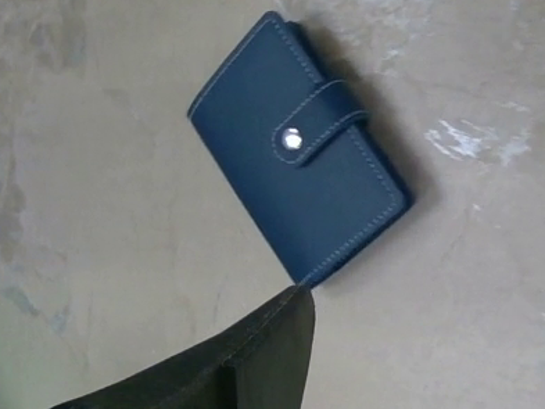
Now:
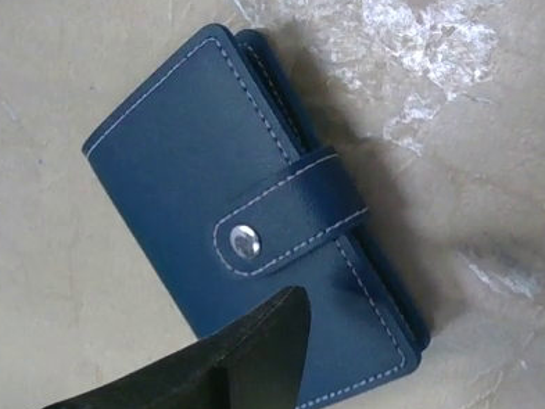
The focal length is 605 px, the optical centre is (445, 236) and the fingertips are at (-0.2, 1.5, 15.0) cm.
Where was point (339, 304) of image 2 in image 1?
[350, 172]
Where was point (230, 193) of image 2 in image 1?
[282, 111]
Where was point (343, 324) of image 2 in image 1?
[353, 186]
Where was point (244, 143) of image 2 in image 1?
[290, 79]
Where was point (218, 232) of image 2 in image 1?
[275, 137]
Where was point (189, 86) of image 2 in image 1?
[256, 52]
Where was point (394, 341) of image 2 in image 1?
[387, 189]
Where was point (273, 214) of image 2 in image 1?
[308, 115]
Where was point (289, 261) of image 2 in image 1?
[319, 147]
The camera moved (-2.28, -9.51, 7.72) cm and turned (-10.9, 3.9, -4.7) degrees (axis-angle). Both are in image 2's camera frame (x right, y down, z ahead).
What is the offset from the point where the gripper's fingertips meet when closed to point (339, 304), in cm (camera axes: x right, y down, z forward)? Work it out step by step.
Same point in image 1: (350, 172)
Lens distortion: small
With the camera's turn undone = (350, 172) rotated by (10.9, -3.9, 4.7) degrees = (313, 40)
Shift in y = 40 − 304 = -264 px
Pixels from centre = 40 − 236 = -196 px
Depth = (focal length × move down − pixels from centre × move ahead) ÷ shift = (605 × (-9.51) − (-196) × 7.72) ÷ (-264) = (-5753.55 − (-1513.12)) ÷ (-264) = -4240.43 ÷ (-264) = 16.1 cm
Right of the camera = (x − centre x) × depth ÷ focal length = (339 − 445) × 16.1 ÷ 605 = -2.8 cm
Down from the camera = (y − centre y) × depth ÷ focal length = (304 − 236) × 16.1 ÷ 605 = 1.8 cm
Offset = (right, down, depth) − fingertips = (-2.8, 1.8, 16.1) − (-0.2, 1.5, 15.0) = (-2.6, 0.3, 1.1) cm
If I closed now, would that point be between the fingertips? maybe
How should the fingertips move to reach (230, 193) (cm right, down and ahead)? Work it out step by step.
Same point in image 1: (282, 111)
Lens distortion: small
With the camera's turn undone = (282, 111) rotated by (10.9, -3.9, 4.7) degrees = (242, -36)
Shift in y = -36 − 193 = -229 px
Pixels from centre = -36 − 236 = -272 px
Depth = (focal length × move down − pixels from centre × move ahead) ÷ shift = (605 × (-9.51) − (-272) × 7.72) ÷ (-229) = (-5753.55 − (-2099.84)) ÷ (-229) = -3653.71 ÷ (-229) = 16.0 cm
Right of the camera = (x − centre x) × depth ÷ focal length = (230 − 445) × 16.0 ÷ 605 = -5.7 cm
Down from the camera = (y − centre y) × depth ÷ focal length = (193 − 236) × 16.0 ÷ 605 = -1.1 cm
Offset = (right, down, depth) − fingertips = (-5.7, -1.1, 16.0) − (-0.2, 1.5, 15.0) = (-5.5, -2.6, 1.0) cm
If I closed now, would that point be between the fingertips? no
